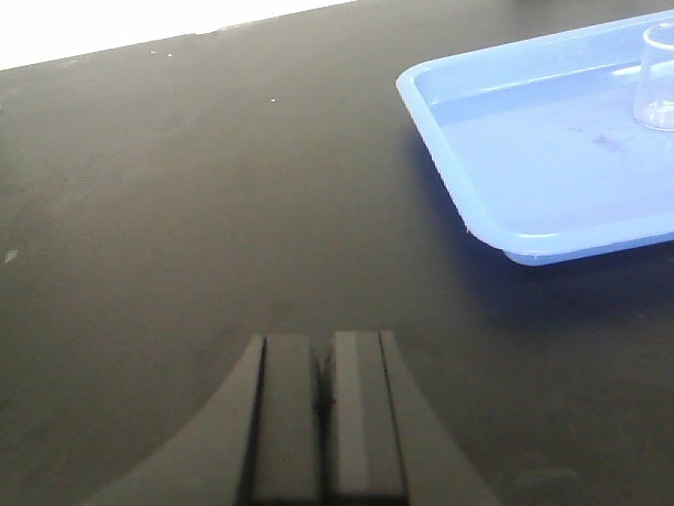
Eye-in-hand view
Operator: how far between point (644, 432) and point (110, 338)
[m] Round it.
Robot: 0.26 m
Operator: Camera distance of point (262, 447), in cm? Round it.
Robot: 8 cm
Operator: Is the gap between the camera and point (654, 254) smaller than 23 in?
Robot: yes
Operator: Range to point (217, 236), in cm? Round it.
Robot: 37 cm
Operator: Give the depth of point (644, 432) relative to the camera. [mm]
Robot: 217 mm
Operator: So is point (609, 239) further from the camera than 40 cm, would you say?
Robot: no
